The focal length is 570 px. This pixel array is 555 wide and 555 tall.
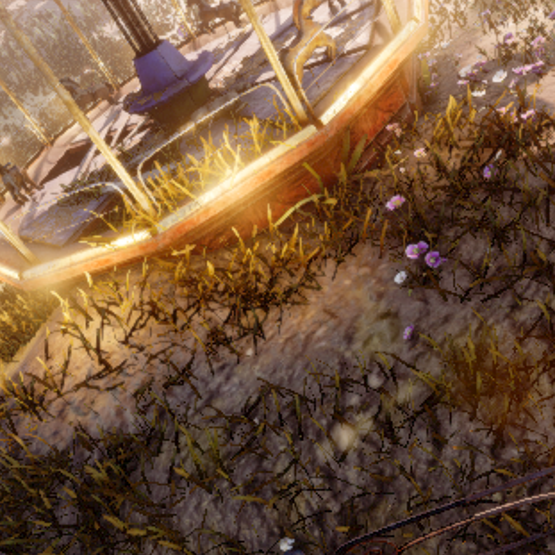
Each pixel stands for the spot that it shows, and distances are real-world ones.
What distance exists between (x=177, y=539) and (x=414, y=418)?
1.97m

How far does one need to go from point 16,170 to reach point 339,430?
711 centimetres

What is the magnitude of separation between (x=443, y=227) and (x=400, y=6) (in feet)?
12.2

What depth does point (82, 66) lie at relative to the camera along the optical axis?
64.7 ft

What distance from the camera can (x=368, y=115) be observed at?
705 cm

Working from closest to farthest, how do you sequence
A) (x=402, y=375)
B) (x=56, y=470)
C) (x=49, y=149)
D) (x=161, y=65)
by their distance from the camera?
(x=402, y=375) → (x=56, y=470) → (x=161, y=65) → (x=49, y=149)

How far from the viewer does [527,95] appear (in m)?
6.95

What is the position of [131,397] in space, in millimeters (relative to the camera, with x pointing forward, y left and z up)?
(5342, 1385, -1137)

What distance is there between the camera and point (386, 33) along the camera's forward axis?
7153mm

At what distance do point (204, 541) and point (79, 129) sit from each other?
9.48m

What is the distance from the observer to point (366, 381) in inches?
177

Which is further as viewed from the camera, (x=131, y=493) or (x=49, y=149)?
(x=49, y=149)

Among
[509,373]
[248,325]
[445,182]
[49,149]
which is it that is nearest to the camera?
[509,373]

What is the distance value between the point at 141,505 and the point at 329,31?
281 inches

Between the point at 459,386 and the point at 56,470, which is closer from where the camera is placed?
the point at 459,386

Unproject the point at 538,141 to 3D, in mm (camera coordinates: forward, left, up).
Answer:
(5256, -2360, 1221)

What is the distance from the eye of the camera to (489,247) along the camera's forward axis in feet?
15.2

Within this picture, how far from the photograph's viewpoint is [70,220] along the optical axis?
25.8 ft

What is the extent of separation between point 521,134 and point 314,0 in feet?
9.24

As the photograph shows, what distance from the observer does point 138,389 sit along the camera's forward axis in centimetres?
504

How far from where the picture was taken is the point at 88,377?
5605 mm

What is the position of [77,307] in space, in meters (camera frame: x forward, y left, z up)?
(6.05, 2.13, -0.33)

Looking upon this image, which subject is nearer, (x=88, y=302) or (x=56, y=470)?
(x=56, y=470)
